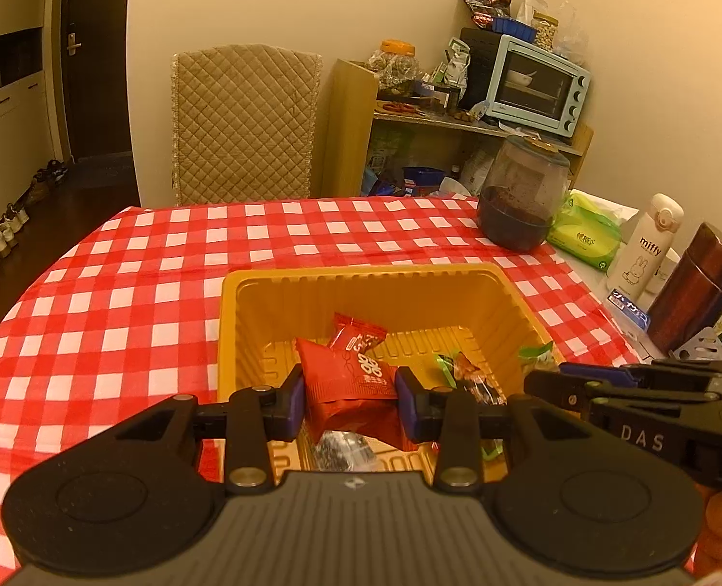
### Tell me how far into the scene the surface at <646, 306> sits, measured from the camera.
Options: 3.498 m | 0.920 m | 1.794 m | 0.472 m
0.472 m

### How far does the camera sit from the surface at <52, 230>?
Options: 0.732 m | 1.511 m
1.511 m

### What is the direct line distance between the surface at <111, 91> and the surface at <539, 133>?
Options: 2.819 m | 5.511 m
2.819 m

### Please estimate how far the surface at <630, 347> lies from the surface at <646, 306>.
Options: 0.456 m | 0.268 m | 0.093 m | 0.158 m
0.158 m

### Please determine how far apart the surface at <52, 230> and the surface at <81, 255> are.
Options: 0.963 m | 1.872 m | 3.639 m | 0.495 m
1.872 m

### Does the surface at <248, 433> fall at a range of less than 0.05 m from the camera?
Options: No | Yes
No

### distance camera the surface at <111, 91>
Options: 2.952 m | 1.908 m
1.908 m

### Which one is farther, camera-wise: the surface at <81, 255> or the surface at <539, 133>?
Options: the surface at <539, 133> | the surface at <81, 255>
the surface at <539, 133>

